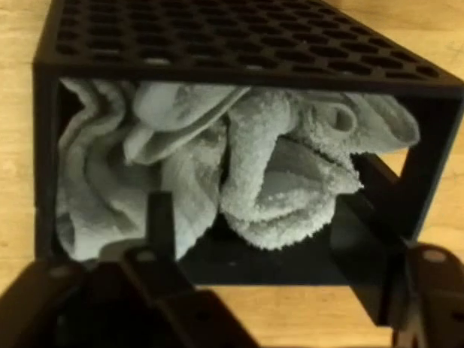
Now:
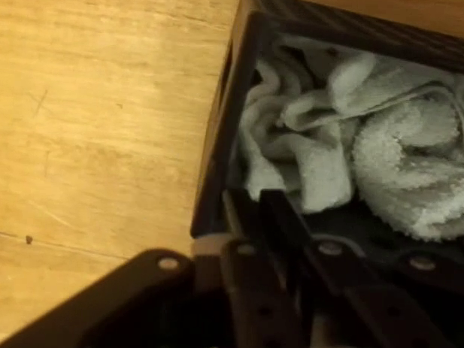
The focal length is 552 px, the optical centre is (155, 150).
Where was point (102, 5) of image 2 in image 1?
out of view
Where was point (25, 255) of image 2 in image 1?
out of view
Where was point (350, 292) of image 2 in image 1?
on the gripper
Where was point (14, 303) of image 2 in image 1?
out of view
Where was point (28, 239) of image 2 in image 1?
out of view
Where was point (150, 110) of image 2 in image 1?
out of view
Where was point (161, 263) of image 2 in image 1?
on the gripper
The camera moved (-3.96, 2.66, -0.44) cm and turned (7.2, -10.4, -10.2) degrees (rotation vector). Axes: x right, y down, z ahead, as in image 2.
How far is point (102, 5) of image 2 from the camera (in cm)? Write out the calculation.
Same point in image 1: out of view, so can't triangulate
Depth ≈ 29.8 cm
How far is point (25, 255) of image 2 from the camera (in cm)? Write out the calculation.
Same point in image 1: out of view, so can't triangulate
Depth ≈ 36.1 cm
